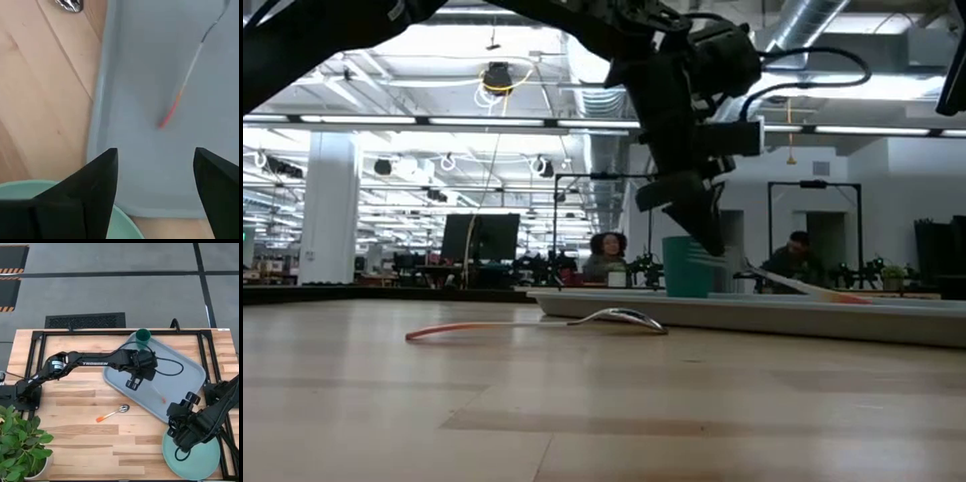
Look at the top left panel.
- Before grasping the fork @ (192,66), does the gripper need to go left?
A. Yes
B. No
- B.
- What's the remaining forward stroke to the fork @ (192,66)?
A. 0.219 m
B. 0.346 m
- A.
